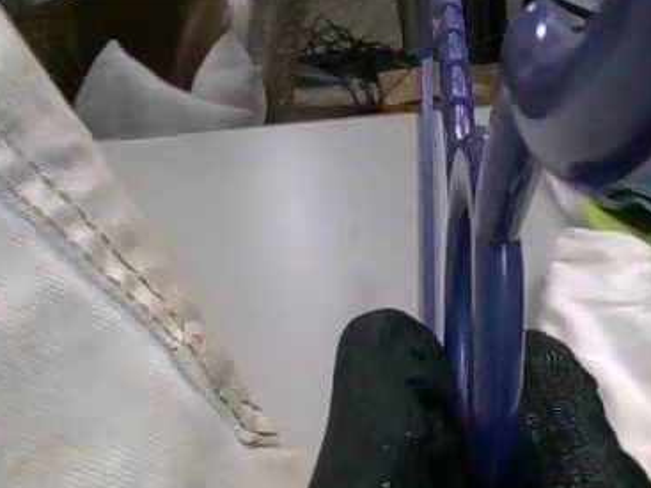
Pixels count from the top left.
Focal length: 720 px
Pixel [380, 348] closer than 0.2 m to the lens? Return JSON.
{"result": true}

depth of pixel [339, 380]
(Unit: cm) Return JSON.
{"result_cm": 7.9}

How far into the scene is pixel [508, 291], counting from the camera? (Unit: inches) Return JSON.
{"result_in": 2.6}

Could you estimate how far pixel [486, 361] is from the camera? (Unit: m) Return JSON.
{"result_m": 0.065}

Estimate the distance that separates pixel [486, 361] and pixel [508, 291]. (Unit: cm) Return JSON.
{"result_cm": 0.7}

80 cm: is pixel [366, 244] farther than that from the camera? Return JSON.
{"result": false}

